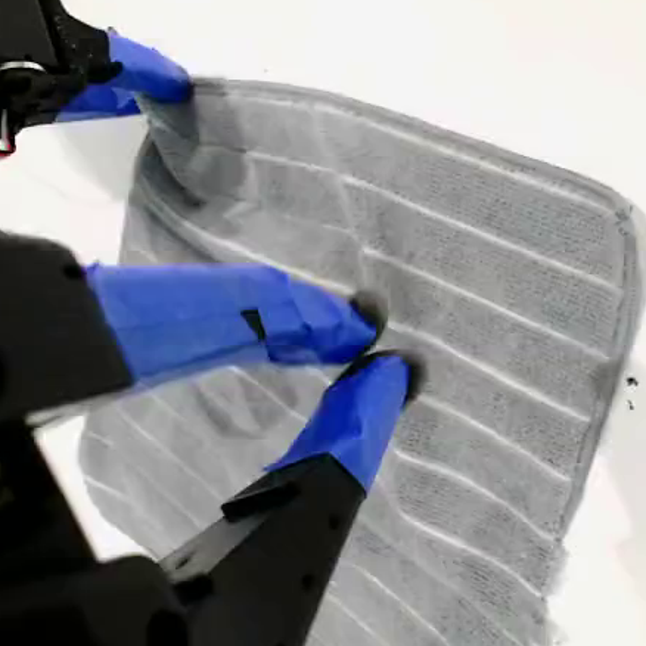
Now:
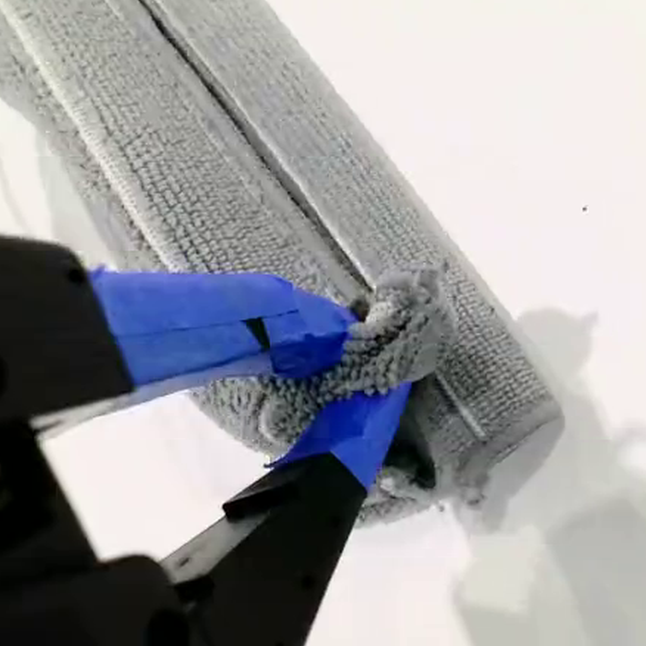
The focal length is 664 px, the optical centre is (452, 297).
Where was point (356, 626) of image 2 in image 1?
out of view
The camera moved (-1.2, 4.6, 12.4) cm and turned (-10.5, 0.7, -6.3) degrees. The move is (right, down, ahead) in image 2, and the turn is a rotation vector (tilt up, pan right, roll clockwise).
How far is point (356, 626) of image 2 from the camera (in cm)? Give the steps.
Same point in image 1: out of view, so can't triangulate
Depth by eye ≈ 20.5 cm
